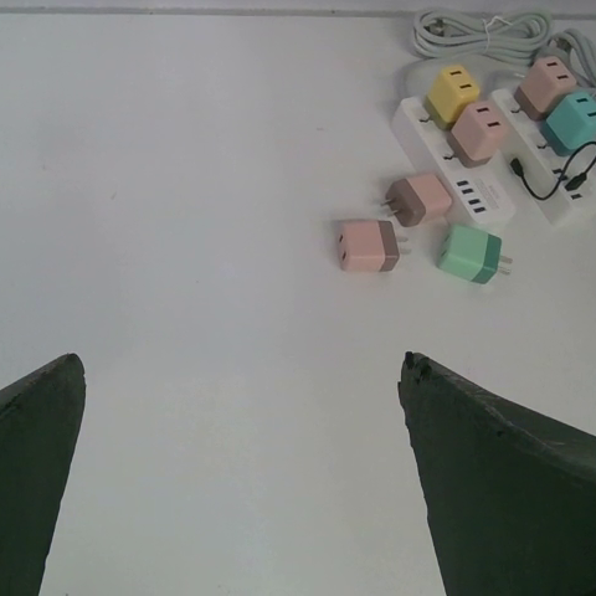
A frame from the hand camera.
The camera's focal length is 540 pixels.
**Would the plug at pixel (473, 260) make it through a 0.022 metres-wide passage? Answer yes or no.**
no

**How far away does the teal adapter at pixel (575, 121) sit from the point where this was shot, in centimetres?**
49.3

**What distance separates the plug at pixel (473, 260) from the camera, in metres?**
0.460

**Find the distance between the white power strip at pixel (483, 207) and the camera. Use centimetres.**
48.2

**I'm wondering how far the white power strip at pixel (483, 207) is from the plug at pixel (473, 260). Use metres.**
0.057

